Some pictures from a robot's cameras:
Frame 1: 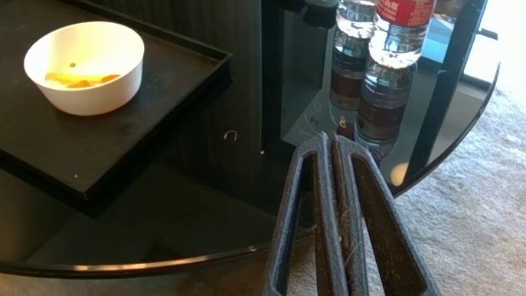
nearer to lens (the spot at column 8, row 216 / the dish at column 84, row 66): the spot at column 8, row 216
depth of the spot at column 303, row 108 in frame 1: 55.5 centimeters
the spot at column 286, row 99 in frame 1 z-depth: 56.3 centimeters
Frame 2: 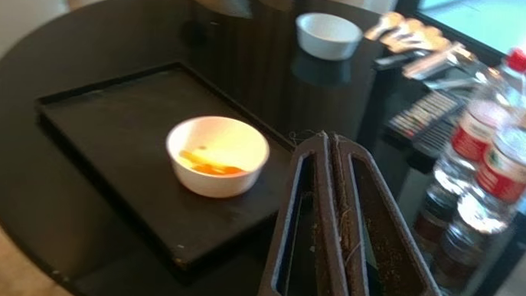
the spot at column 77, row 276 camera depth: 50.2 centimeters
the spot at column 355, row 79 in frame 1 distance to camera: 59.2 centimeters
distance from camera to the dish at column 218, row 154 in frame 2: 65.8 centimeters
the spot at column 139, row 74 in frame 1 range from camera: 55.1 centimeters
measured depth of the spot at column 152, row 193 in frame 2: 60.3 centimeters
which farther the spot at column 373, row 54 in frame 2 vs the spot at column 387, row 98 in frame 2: the spot at column 373, row 54 in frame 2
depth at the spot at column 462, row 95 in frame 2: 90.8 centimeters
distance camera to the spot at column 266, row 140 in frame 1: 51.6 centimeters
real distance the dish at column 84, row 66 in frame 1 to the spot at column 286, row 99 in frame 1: 23.3 centimeters
